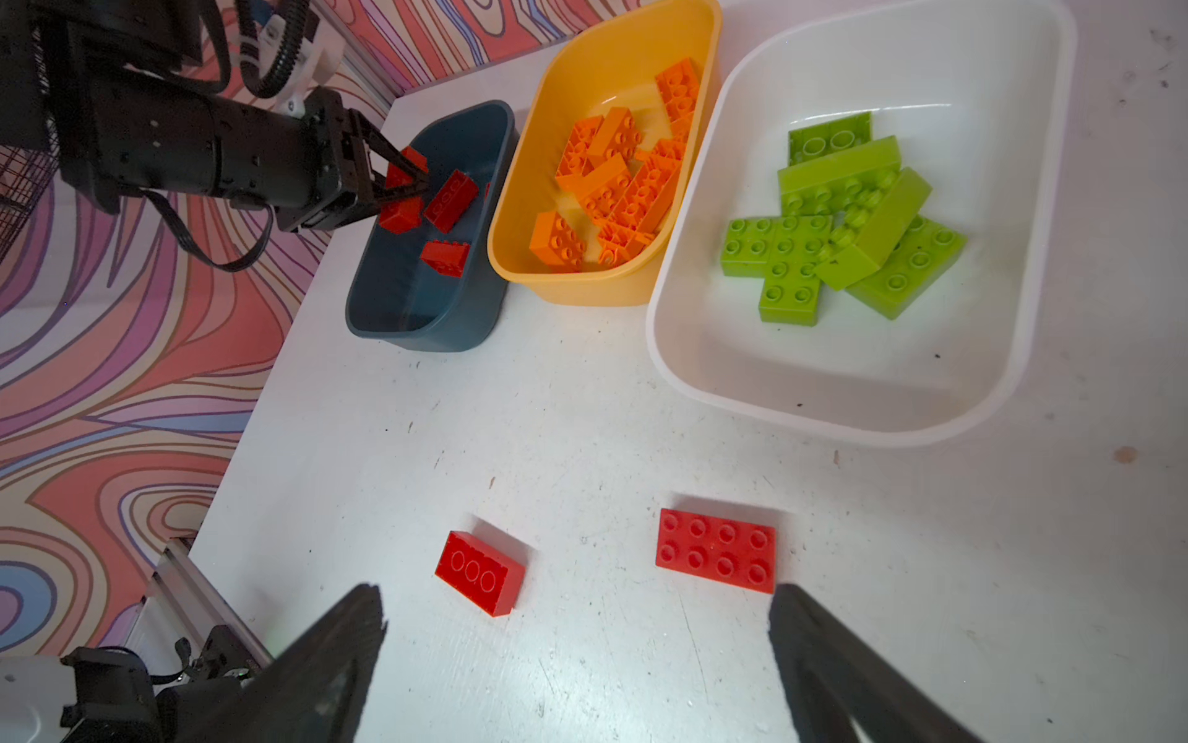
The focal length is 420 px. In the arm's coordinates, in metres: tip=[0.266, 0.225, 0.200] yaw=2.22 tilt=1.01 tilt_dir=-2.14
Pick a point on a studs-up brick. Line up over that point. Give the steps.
Studs-up brick: pixel (716, 550)
Going straight down, the gripper lands at: (721, 590)
Gap right in the picture ~ 0.004 m
Gap up in the picture ~ 0.018 m
Picture right, in the arm's axes = (cos(yaw), sin(yaw)) = (cos(2.22), sin(2.22)) = (-0.605, 0.797)
Picture up, in the arm's axes = (-sin(yaw), cos(yaw)) = (-0.797, -0.605)
Move = gap right * picture right + gap up * picture up = 0.004 * (-0.605, 0.797) + 0.018 * (-0.797, -0.605) = (-0.017, -0.008) m
New position = tip + move = (0.266, 0.225) + (-0.017, -0.008) = (0.249, 0.217) m
Distance to move = sqrt((-0.017)**2 + (-0.008)**2) = 0.019 m
Lined up before moving (within 0.02 m)? 0.019 < 0.02, so yes
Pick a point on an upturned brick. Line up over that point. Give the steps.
Upturned brick: pixel (481, 573)
Going straight down, the gripper lands at: (721, 590)
Gap right in the picture ~ -0.160 m
Gap up in the picture ~ 0.011 m
Picture right, in the arm's axes = (cos(yaw), sin(yaw)) = (cos(2.22), sin(2.22)) = (-0.605, 0.797)
Picture up, in the arm's axes = (-sin(yaw), cos(yaw)) = (-0.797, -0.605)
Move = gap right * picture right + gap up * picture up = -0.160 * (-0.605, 0.797) + 0.011 * (-0.797, -0.605) = (0.088, -0.134) m
New position = tip + move = (0.266, 0.225) + (0.088, -0.134) = (0.354, 0.091) m
Distance to move = sqrt(0.088**2 + (-0.134)**2) = 0.160 m
Lined up before moving (within 0.02 m)? 0.160 >= 0.02, so no
